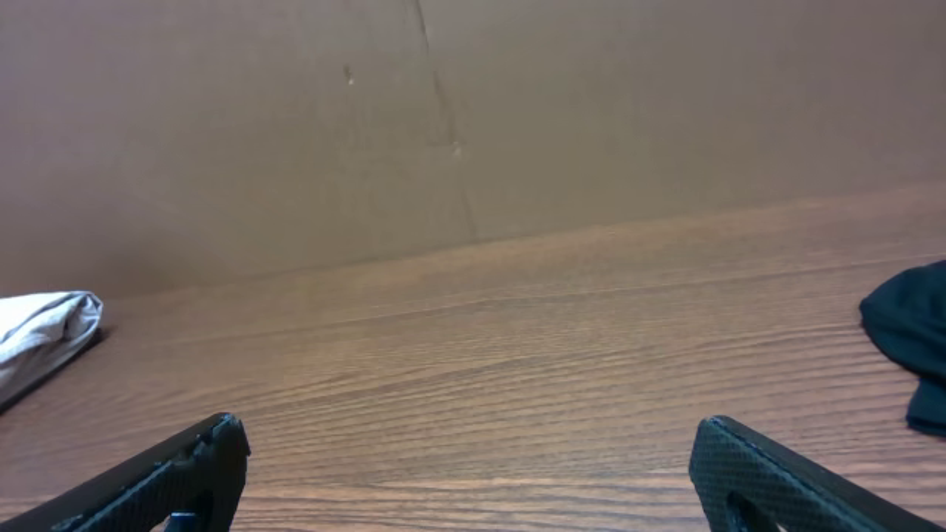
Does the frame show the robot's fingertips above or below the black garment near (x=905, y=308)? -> below
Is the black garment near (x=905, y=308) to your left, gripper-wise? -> no
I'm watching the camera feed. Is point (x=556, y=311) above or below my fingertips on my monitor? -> above
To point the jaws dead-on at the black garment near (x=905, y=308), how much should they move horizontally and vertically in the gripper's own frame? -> right by 31 cm; down by 10 cm
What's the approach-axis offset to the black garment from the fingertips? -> 23 cm
